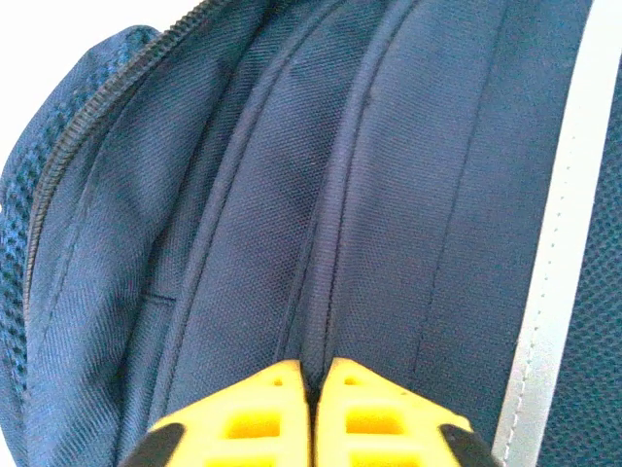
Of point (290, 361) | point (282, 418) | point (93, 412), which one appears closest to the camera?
point (282, 418)

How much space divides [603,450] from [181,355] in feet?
0.380

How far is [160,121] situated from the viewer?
0.374 ft

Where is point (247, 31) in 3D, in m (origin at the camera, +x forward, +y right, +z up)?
(0.121, -0.020, 0.066)

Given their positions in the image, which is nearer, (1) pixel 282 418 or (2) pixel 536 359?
(1) pixel 282 418

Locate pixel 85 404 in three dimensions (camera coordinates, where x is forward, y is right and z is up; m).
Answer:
(0.108, -0.064, -0.047)

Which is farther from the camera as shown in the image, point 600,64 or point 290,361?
point 600,64

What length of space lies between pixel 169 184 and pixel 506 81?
10.9 centimetres

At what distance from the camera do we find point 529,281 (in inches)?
4.41

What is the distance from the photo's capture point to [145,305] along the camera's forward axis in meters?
0.118

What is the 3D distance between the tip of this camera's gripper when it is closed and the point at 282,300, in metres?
0.025

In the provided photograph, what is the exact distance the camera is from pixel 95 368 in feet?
0.357

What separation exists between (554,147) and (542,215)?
2.1cm

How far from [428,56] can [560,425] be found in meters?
0.112

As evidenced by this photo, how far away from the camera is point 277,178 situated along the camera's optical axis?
0.113 m

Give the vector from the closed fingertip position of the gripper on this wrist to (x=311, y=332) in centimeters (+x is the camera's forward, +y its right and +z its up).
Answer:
(0.2, -0.1, 1.2)

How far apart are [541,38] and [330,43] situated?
0.219ft

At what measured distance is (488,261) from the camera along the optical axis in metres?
0.113

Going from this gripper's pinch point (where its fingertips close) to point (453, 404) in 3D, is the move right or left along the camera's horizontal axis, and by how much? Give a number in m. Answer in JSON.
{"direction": "right", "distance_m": 0.039}

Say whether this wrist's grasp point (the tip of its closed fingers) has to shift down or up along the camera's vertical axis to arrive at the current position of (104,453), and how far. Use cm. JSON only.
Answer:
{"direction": "down", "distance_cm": 2.7}

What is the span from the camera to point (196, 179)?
0.120m

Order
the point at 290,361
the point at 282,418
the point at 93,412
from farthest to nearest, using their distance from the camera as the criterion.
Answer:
the point at 93,412, the point at 290,361, the point at 282,418

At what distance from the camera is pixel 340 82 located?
12.0 cm

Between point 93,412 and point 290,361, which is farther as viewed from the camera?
point 93,412

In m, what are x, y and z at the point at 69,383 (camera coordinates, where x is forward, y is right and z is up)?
(0.107, -0.069, -0.041)

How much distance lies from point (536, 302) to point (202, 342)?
9.7 centimetres

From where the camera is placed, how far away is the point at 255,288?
4.30 inches
